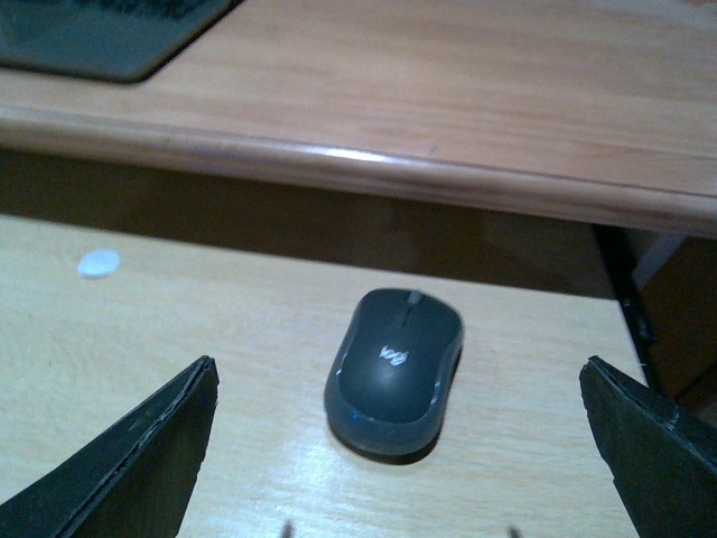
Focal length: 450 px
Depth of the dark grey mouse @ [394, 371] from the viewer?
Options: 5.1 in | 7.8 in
7.8 in
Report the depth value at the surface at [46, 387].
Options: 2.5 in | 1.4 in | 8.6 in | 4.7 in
8.6 in
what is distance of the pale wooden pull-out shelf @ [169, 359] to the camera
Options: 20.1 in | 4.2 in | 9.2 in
9.2 in
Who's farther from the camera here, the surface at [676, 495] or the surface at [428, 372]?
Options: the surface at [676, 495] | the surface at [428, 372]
the surface at [428, 372]
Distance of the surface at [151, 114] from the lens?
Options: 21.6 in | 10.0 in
10.0 in
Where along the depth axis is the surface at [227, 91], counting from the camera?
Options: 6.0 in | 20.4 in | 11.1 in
11.1 in
